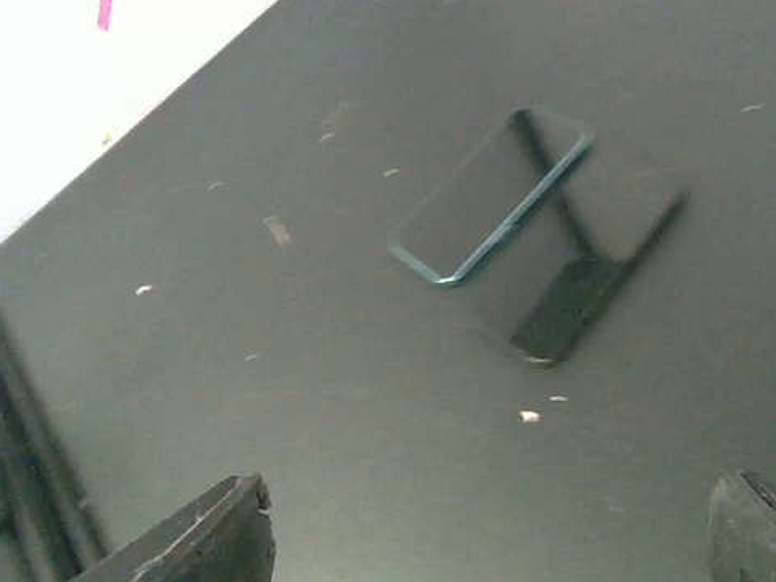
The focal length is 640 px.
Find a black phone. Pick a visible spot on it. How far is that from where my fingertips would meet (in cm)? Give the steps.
Where the fingertips would meet: at (490, 507), depth: about 9.6 cm
Black phone: at (553, 278), depth: about 38.4 cm
Ahead = object depth - fingertip depth = 38.4 - 9.6 = 28.8 cm
Right of the fingertips: about 4.6 cm
Down from the fingertips: about -3.7 cm
Total distance = sqrt(ahead^2 + right^2 + down^2) = sqrt(28.8^2 + 4.6^2 + (-3.7)^2) = 29.4 cm
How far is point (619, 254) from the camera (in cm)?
37.6
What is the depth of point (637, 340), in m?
0.348
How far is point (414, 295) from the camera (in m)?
0.424
